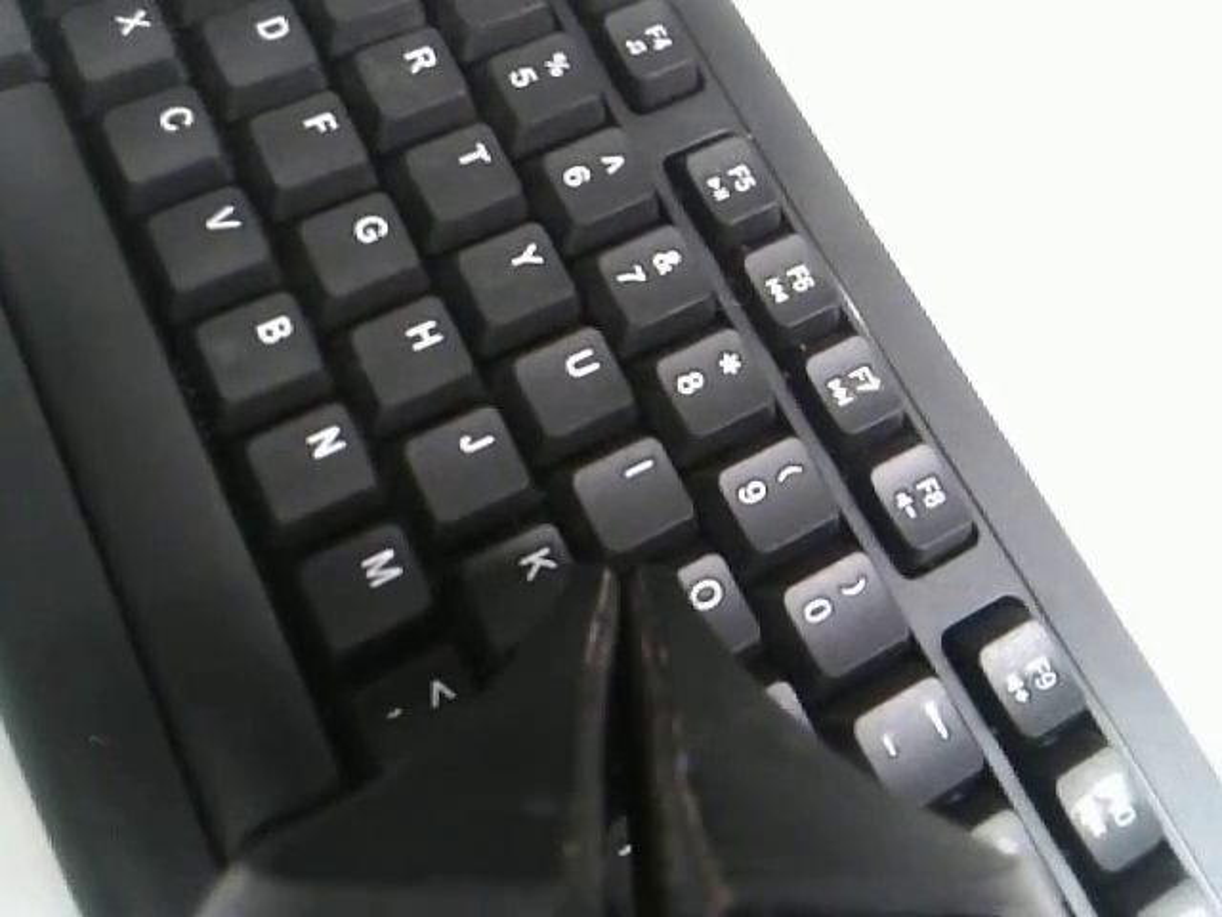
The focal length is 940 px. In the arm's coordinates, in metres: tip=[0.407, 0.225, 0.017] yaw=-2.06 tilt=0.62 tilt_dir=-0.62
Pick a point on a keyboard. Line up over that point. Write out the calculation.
Keyboard: at (405, 300)
Going straight down, the gripper lands at: (615, 683)
Offset right in the image ~ -0.031 m
Offset up in the image ~ 0.055 m
Image right, in the arm's axes = (cos(yaw), sin(yaw)) = (cos(-2.06), sin(-2.06)) = (-0.470, -0.883)
Image up, in the arm's axes = (-sin(yaw), cos(yaw)) = (0.883, -0.470)
Move = offset right * image right + offset up * image up = -0.031 * (-0.470, -0.883) + 0.055 * (0.883, -0.470) = (0.063, 0.002) m
Target = tip + move = (0.407, 0.225) + (0.063, 0.002) = (0.470, 0.227) m
Length of the move = sqrt(0.063**2 + 0.002**2) = 0.063 m
Lined up to begin with (within 0.02 m)? 0.063 >= 0.02, so no
